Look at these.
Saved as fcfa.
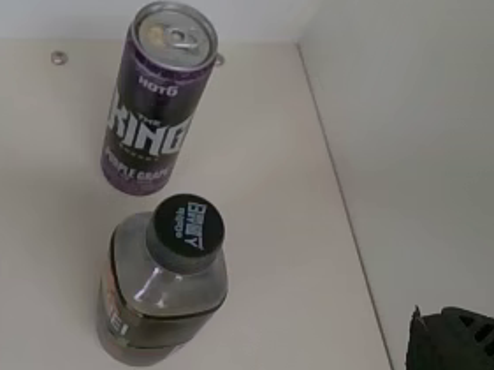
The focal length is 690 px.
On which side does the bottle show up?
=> Left.
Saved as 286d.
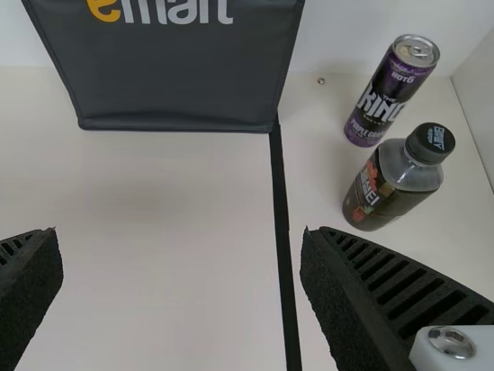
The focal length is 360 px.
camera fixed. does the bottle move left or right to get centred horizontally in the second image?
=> Left.
